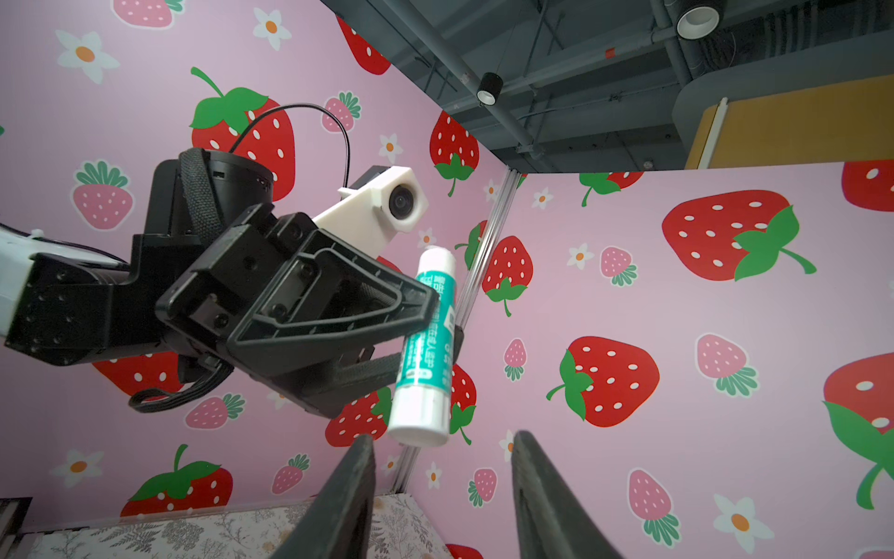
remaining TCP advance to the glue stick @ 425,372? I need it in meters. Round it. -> 0.02 meters
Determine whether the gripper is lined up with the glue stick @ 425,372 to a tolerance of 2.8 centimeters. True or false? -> true
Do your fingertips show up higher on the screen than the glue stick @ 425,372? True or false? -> false
